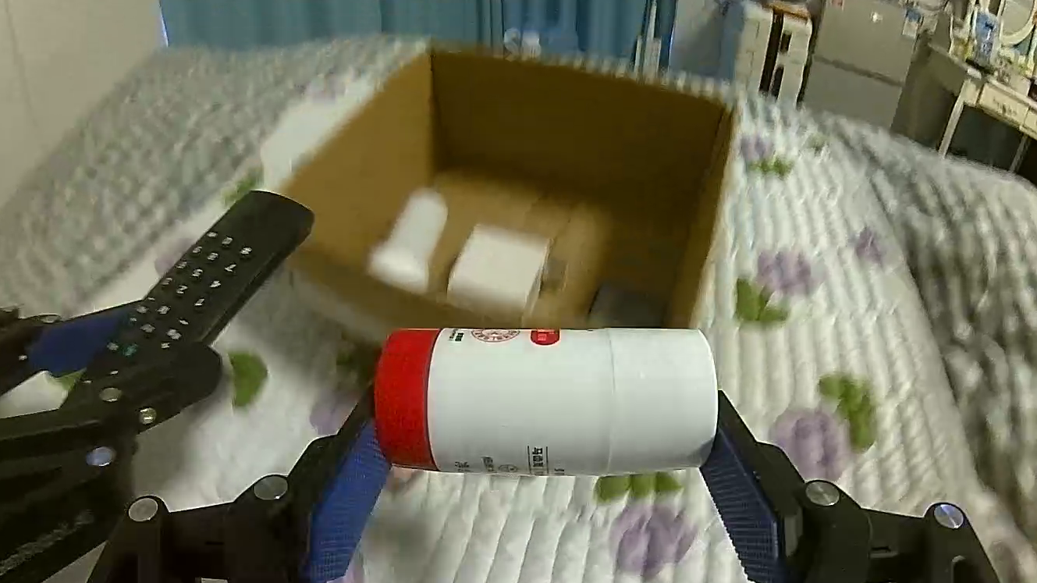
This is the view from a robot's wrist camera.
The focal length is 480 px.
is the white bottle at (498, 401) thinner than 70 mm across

Yep.

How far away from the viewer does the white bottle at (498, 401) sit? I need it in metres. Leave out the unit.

0.096

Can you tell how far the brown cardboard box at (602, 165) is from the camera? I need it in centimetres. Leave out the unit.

34.9

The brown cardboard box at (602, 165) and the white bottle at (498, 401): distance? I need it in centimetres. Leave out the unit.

27.7

